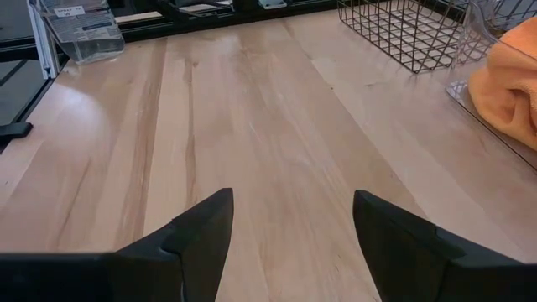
**How far does the arm still need to advance before the fingertips are even with the orange towel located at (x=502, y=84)? Answer in meters. Return JSON.**
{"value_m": 0.188}

**What is the two-direction offset between the gripper axis and the orange towel? Answer in meters. Return JSON. Positive means right and down.**
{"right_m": 0.227, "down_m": -0.024}

